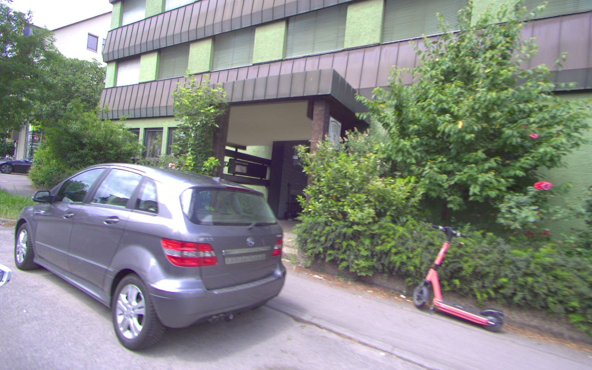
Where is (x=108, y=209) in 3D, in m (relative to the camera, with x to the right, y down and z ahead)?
(-1.91, 0.16, 3.08)

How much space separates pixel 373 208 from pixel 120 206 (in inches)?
153

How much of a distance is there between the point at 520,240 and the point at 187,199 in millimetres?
5942

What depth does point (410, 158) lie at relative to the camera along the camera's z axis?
569 cm

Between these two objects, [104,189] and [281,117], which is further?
[281,117]

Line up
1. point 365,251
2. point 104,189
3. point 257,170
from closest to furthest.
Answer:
1. point 104,189
2. point 365,251
3. point 257,170

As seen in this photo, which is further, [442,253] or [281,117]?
[281,117]

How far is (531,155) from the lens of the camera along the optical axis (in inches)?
202

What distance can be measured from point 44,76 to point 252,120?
329 inches

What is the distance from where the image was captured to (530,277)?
416 centimetres

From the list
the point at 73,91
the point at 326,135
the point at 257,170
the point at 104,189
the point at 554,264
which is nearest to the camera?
the point at 104,189

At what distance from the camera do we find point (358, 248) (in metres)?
5.34

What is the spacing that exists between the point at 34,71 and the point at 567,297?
1464 cm

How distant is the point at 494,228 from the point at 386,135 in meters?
2.69

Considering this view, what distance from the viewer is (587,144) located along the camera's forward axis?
16.6 feet

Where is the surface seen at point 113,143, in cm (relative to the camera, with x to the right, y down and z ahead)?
(-703, -182, 1161)

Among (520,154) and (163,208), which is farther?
(520,154)

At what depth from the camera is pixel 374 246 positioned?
17.3ft

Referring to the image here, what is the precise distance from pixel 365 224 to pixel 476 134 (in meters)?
2.42

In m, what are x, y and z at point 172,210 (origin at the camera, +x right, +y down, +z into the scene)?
(-1.09, 0.15, 2.66)

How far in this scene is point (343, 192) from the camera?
5.63 m

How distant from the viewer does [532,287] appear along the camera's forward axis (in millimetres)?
4083

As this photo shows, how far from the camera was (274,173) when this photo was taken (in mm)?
10074
